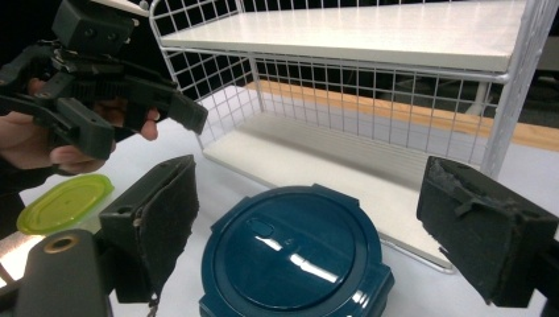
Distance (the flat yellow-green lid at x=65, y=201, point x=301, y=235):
31.2cm
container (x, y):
x=297, y=254
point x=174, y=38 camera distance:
37.3cm
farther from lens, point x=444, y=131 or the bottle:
no bottle in view
